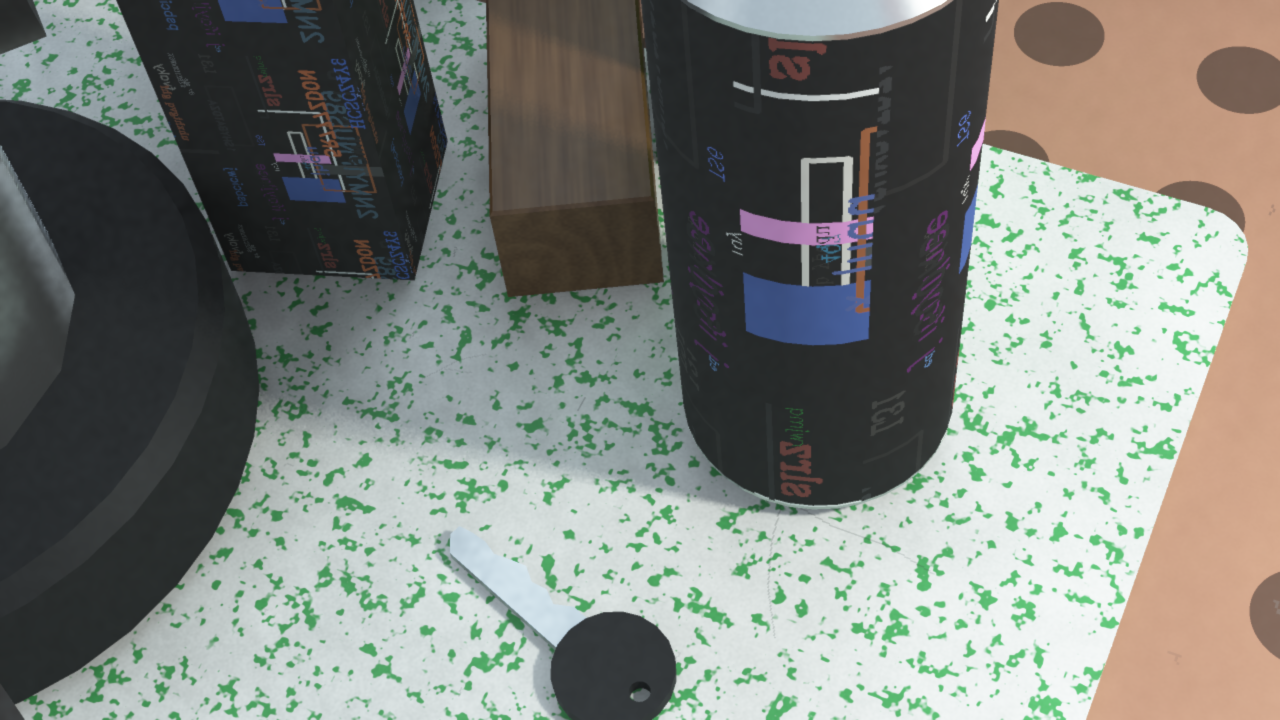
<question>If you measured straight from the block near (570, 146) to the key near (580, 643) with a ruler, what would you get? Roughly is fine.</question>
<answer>102 millimeters</answer>
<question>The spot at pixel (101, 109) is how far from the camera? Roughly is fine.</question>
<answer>430 millimeters</answer>
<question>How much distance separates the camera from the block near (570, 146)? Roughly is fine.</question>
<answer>374 millimeters</answer>
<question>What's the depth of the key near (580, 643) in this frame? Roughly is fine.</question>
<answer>339 millimeters</answer>
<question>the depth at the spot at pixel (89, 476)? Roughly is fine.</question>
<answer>330 millimeters</answer>
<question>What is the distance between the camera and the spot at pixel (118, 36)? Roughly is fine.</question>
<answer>443 millimeters</answer>
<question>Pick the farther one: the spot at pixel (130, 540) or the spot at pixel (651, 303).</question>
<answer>the spot at pixel (651, 303)</answer>
